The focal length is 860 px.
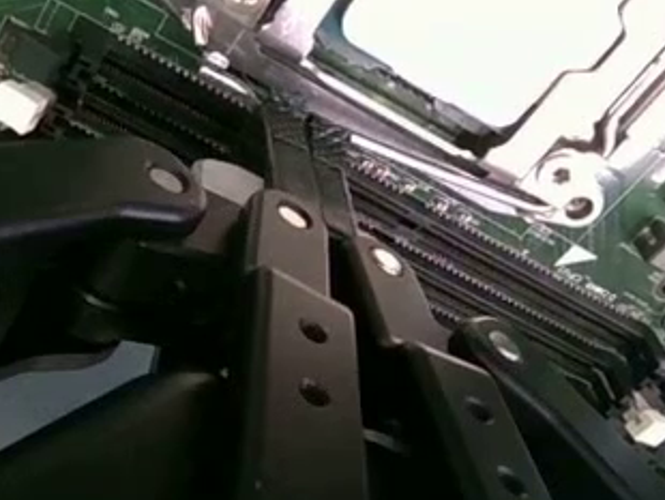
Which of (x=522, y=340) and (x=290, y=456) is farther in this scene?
(x=522, y=340)

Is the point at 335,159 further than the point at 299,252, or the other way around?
the point at 335,159

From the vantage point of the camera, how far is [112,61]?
0.144 metres

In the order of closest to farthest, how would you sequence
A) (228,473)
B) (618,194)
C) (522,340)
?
(228,473) < (522,340) < (618,194)

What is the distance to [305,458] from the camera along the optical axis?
0.074 meters

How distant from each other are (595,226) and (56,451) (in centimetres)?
13.7

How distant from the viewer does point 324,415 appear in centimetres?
8.1

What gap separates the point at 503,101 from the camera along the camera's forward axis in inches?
6.10

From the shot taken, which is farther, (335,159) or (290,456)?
(335,159)

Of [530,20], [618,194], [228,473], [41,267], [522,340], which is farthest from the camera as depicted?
[618,194]

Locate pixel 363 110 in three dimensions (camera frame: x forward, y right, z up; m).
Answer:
(0.158, 0.005, 0.026)

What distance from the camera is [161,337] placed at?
0.360 feet

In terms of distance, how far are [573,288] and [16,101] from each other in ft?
0.399

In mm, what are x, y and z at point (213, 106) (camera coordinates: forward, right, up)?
(156, -22, 27)

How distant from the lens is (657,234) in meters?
0.181

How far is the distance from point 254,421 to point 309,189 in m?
0.062

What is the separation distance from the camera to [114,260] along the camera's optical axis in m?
0.104

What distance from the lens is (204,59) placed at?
14.9 cm

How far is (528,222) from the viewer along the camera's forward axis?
177 millimetres

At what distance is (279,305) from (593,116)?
3.56 inches

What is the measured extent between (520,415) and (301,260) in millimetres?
33

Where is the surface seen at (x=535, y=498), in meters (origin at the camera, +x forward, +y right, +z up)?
(0.086, 0.019, -0.024)

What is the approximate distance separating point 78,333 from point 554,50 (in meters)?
0.095
